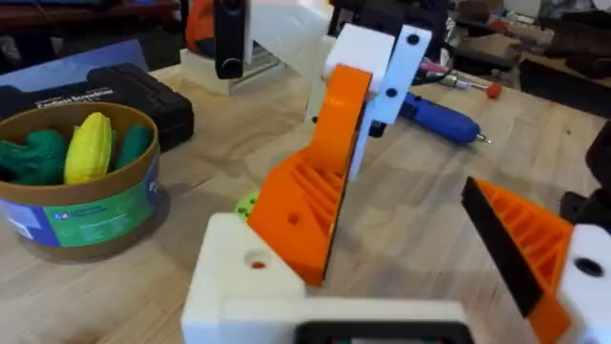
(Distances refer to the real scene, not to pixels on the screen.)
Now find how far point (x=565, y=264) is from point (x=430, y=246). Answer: roughly 29.1 centimeters
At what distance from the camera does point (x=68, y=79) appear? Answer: roughly 134.7 centimeters
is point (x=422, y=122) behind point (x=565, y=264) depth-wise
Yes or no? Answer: yes
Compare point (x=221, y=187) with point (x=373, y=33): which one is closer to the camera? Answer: point (x=373, y=33)
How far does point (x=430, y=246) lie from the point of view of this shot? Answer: roughly 39.2 centimeters
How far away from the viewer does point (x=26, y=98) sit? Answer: roughly 41.4 centimeters
